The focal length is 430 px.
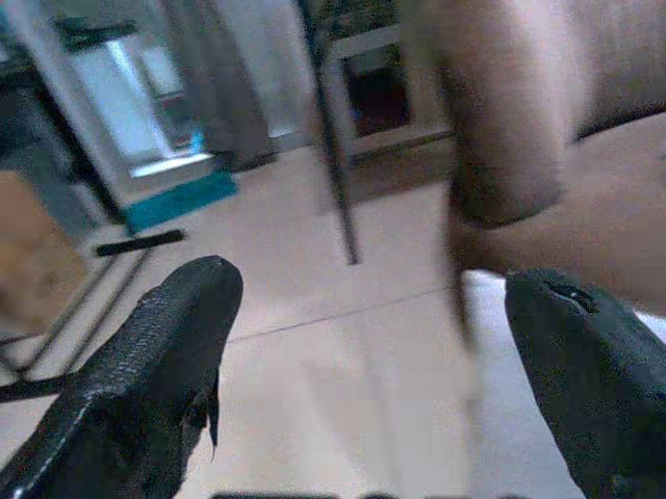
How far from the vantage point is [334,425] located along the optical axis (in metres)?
0.819

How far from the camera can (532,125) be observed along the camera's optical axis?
1.724 feet

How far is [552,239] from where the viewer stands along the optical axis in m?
0.557

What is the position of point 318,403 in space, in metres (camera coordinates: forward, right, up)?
(0.863, -0.042, -0.316)

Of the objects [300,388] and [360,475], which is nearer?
[360,475]

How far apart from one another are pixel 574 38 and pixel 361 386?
2.420 ft

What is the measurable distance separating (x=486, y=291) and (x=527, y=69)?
0.280 metres

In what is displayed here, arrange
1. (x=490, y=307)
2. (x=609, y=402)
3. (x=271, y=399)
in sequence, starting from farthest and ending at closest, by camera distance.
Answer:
(x=271, y=399) > (x=490, y=307) > (x=609, y=402)

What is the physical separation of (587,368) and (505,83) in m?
0.520

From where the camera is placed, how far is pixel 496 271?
605 mm

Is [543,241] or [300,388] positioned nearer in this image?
[543,241]

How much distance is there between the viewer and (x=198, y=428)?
0.253ft

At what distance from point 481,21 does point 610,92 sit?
0.371 m

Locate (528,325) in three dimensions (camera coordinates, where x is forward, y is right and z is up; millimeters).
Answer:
(90, 40, -16)

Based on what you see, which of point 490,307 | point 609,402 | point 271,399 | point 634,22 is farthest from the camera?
point 271,399

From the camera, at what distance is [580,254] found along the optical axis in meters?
0.525

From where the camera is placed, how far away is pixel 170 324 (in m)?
0.068

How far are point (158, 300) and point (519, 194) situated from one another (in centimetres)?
57.0

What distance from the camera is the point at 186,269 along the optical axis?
85mm

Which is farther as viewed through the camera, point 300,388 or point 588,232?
point 300,388

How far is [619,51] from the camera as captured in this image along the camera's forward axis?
72.4cm

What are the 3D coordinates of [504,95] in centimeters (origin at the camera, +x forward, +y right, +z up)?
(51.5, 20.0, 18.8)

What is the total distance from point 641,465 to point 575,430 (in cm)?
1.1
